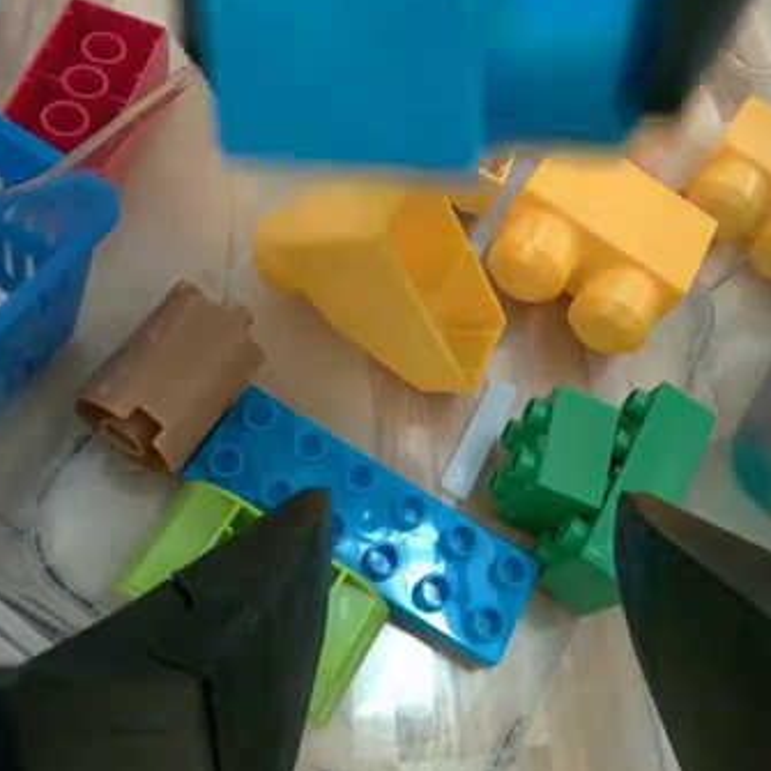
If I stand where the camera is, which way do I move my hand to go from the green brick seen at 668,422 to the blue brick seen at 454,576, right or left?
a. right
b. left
b.
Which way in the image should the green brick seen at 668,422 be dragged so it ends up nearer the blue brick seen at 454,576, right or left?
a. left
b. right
a.
